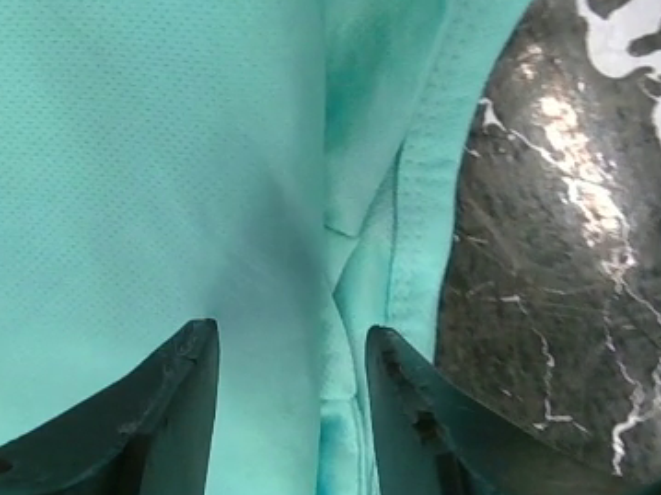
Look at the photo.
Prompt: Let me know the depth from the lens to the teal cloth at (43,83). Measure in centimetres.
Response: Estimated at 14.1cm.

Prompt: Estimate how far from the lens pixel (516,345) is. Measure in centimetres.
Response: Roughly 18.8cm.

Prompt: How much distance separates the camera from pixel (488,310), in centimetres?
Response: Looks like 18.5cm.

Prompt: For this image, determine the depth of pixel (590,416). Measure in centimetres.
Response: Around 19.5cm.

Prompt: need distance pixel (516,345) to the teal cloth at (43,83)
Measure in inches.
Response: 5.1in

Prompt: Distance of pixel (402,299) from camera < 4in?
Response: No.

